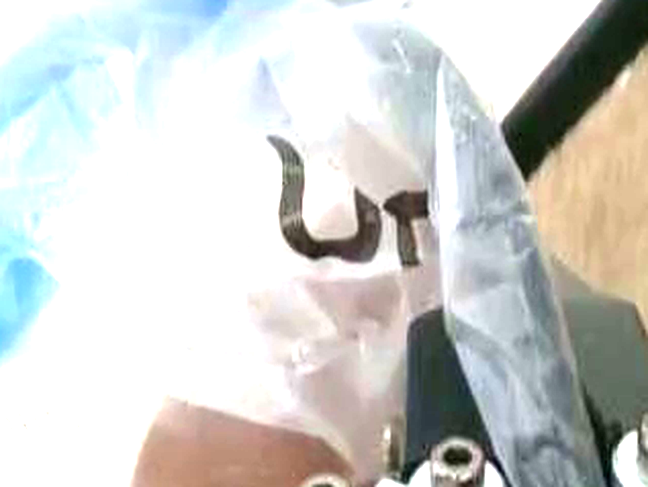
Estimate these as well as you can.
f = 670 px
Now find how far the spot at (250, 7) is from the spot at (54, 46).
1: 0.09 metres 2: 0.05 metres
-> 2: 0.05 metres
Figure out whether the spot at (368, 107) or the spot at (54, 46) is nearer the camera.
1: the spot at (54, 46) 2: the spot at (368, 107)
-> 2: the spot at (368, 107)
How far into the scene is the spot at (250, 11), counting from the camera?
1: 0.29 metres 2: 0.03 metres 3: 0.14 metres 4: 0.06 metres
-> 3: 0.14 metres
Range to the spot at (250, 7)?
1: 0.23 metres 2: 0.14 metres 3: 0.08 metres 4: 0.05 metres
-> 2: 0.14 metres
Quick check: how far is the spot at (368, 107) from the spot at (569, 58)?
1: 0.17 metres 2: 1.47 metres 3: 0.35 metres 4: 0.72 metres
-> 3: 0.35 metres
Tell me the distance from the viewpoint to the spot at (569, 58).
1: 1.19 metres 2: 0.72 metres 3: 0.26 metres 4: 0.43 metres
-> 4: 0.43 metres
